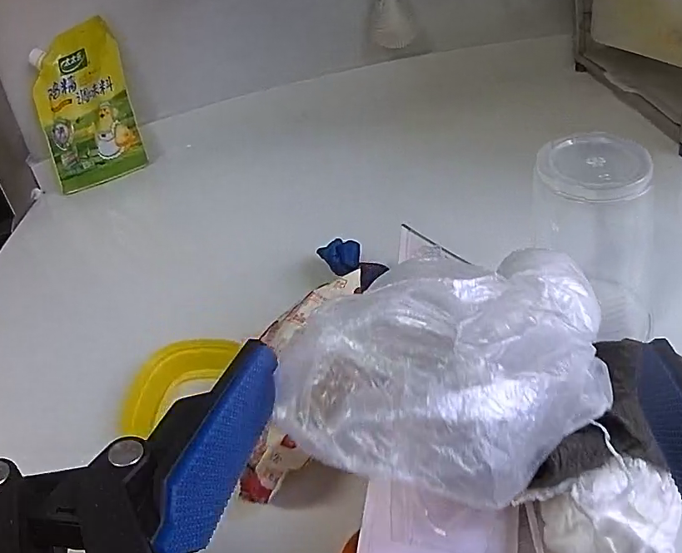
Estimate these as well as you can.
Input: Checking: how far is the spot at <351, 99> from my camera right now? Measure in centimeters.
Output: 51.3
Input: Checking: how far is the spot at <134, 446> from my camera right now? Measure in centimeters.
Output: 8.2
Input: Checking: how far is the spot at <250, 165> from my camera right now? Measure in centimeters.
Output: 46.6
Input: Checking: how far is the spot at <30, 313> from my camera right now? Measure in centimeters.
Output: 37.5
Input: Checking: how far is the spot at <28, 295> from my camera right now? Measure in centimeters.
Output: 39.6
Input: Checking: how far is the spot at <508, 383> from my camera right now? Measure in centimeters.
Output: 11.9
